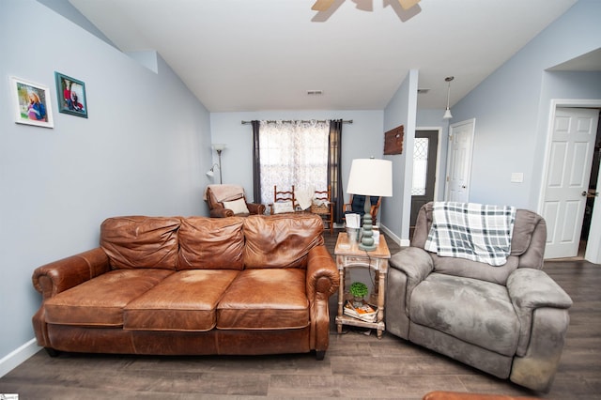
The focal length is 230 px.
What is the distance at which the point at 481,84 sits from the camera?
365 cm

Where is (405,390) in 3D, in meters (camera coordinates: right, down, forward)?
(0.58, 1.06, 1.27)

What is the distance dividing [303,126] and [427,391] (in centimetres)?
437

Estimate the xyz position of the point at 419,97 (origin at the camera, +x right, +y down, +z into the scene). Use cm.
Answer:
(215, -186, 413)

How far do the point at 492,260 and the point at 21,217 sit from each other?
3245mm

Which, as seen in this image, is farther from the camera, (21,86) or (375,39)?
(375,39)

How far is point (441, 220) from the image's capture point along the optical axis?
185cm

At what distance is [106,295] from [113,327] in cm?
20

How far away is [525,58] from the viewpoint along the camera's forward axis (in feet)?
9.30

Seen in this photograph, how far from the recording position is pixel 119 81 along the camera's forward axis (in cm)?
235

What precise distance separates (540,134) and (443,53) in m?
1.52

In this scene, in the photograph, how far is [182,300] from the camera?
1.39 metres

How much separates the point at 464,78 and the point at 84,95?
476 cm

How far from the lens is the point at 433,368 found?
55.5 inches

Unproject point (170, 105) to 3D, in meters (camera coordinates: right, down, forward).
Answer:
(-1.85, -1.34, 3.26)

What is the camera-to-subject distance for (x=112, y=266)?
1923 mm

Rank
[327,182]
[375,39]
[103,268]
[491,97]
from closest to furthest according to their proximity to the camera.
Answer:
1. [103,268]
2. [375,39]
3. [491,97]
4. [327,182]

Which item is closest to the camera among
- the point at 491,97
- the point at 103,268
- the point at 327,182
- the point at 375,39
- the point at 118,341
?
the point at 118,341

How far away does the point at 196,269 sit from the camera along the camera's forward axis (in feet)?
6.27

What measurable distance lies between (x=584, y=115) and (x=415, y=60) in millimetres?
2113

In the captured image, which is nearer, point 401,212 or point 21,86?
point 21,86

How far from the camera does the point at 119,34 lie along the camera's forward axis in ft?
8.73
